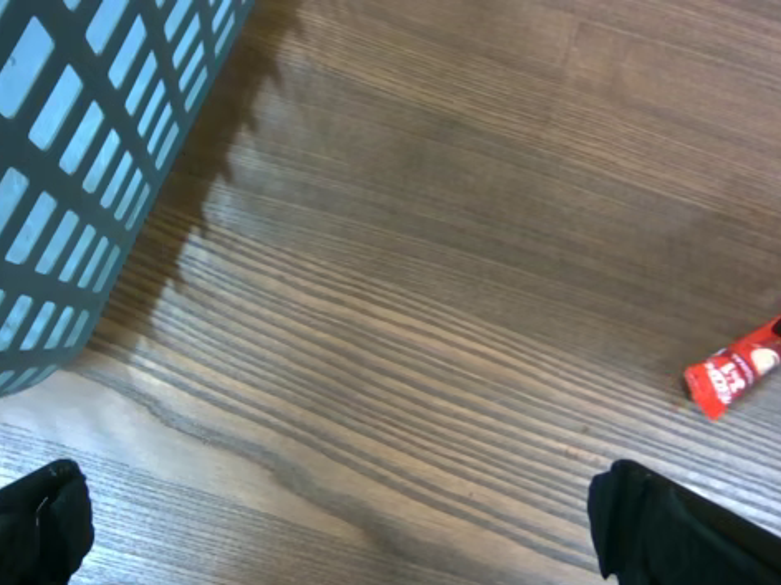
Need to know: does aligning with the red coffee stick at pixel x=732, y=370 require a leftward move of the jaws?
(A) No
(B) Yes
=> (A) No
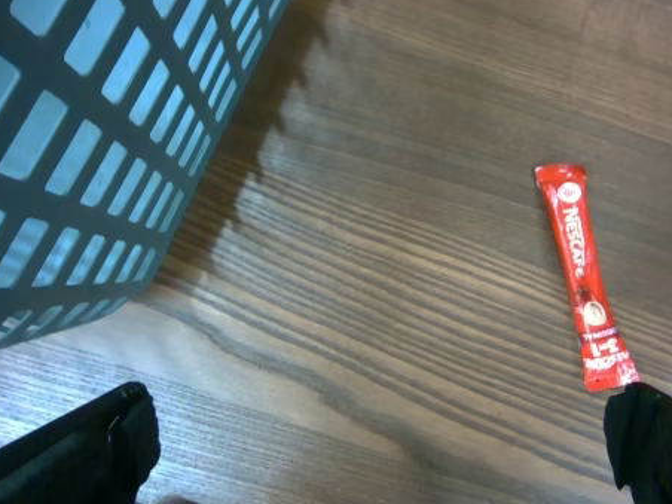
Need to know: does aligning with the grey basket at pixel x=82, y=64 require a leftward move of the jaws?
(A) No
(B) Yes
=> (B) Yes
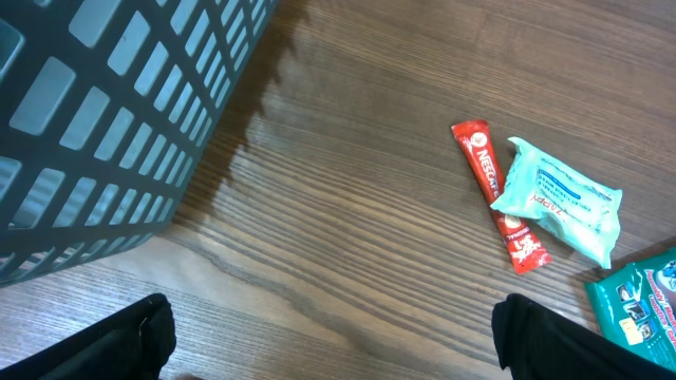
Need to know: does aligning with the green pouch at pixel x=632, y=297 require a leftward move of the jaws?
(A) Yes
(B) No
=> (B) No
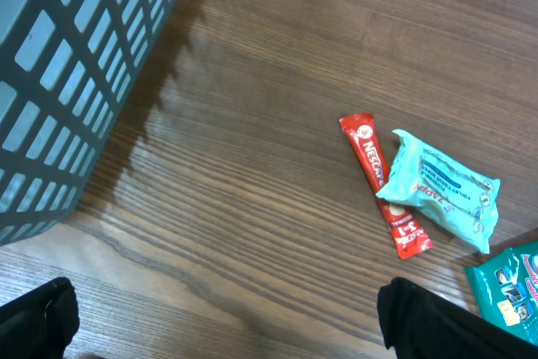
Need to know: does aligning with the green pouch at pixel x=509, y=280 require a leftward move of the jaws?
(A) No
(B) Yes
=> (A) No
